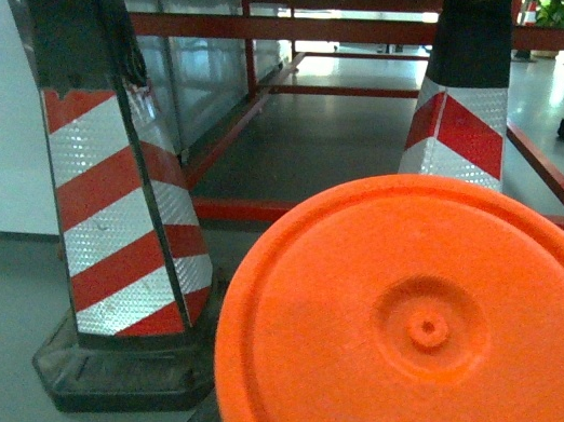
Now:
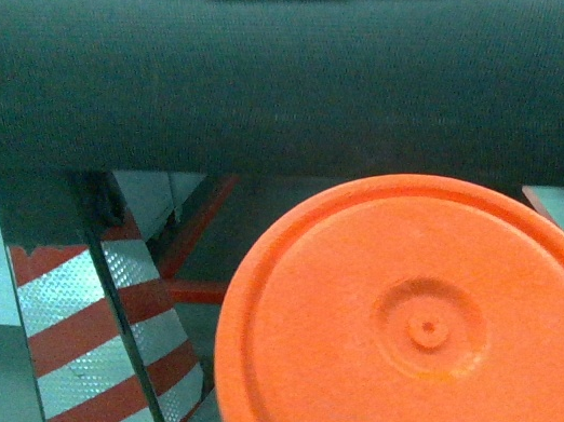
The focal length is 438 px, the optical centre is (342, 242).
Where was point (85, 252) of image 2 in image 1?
[113, 97]
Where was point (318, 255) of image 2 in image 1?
moved
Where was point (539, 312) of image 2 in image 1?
moved
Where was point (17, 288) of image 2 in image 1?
[49, 135]
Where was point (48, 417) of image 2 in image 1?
[72, 274]
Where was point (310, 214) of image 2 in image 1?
moved
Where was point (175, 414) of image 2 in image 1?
[189, 283]
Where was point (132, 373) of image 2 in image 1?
[151, 229]
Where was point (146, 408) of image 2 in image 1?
[163, 268]
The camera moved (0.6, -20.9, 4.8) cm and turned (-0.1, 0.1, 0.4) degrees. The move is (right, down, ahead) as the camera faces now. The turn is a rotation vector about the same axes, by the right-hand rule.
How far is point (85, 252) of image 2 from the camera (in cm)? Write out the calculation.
In image 1: (113, 97)
Lens distortion: small
With the camera's turn undone = (113, 97) rotated by (0.1, -0.1, -0.4) degrees = (111, 98)
Parallax in y = 98 − 252 = -154 px
Pixels from centre = 98 − 242 = -144 px
Depth = (focal length × move down − pixels from centre × move ahead) ÷ parallax = (438 × (-20.9) − (-144) × 4.8) ÷ (-154) = (-9154.2 − (-691.2)) ÷ (-154) = -8463 ÷ (-154) = 55.0 cm
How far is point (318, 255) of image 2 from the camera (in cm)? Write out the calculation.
In image 1: it moved, so can't triangulate
Estimated depth ≈ 6.5 cm
